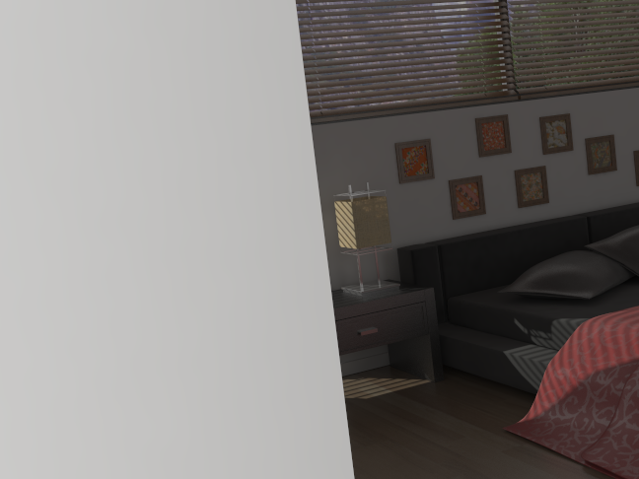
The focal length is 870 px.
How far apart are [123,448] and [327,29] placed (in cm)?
412

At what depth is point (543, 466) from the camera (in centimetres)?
284

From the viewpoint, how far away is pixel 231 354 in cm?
45

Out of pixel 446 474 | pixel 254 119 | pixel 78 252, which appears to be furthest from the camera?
pixel 446 474

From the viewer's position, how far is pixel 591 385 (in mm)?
3052

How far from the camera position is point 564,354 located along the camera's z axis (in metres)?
3.25

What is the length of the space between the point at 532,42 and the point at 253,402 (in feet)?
16.0

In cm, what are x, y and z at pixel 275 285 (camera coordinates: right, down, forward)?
(-2, 2, 46)

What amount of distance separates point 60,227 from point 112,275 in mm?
34

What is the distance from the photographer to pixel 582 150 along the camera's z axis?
4.76 m

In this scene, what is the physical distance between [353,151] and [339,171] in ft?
0.40

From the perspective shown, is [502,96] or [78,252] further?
[502,96]

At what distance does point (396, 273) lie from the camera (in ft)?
14.1

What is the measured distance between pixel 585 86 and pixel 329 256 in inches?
79.5

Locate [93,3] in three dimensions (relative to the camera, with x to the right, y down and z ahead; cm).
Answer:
(-11, -11, 41)

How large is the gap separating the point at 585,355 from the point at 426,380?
0.94m

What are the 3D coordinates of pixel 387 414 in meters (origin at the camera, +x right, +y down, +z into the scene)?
(0.27, 0.71, 3.55)

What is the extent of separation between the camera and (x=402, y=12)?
4.63 m

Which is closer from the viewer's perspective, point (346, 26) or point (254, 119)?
point (254, 119)

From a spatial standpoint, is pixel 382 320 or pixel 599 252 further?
pixel 599 252

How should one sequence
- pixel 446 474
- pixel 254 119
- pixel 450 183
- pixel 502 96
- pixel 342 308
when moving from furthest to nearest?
pixel 502 96 > pixel 450 183 > pixel 342 308 > pixel 446 474 > pixel 254 119

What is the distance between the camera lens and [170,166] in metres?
0.43

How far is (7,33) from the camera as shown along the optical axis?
395mm
